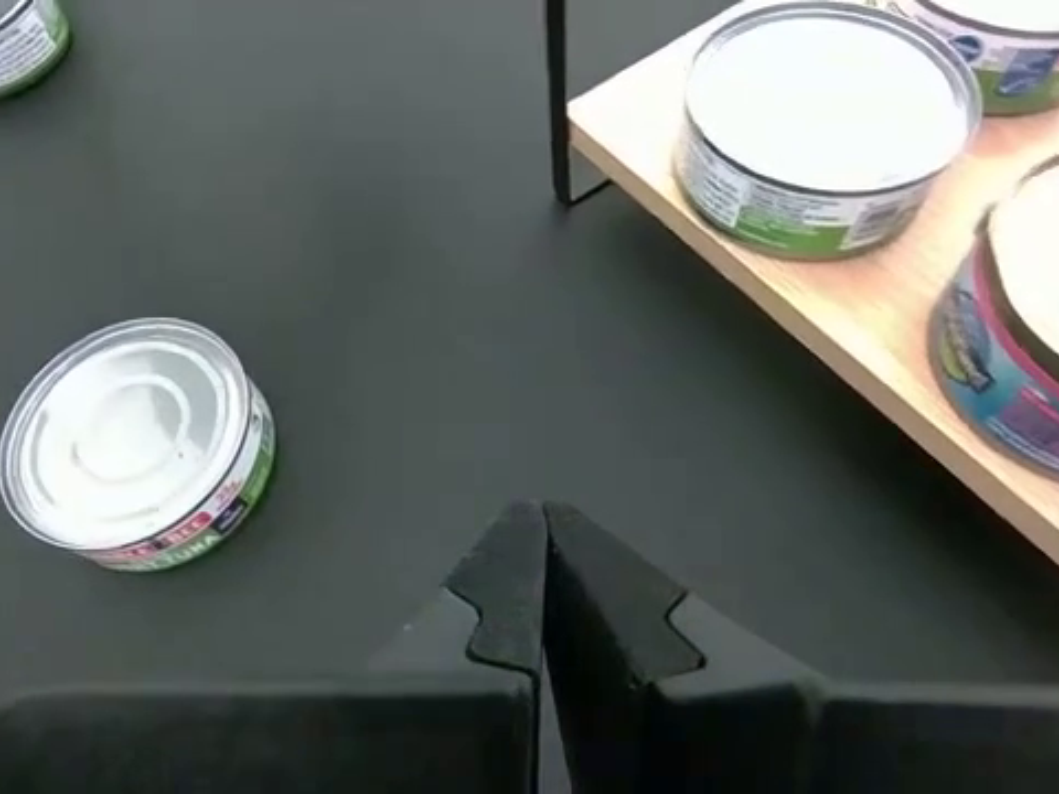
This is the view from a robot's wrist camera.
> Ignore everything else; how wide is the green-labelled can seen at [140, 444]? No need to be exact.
Approximately 3 inches
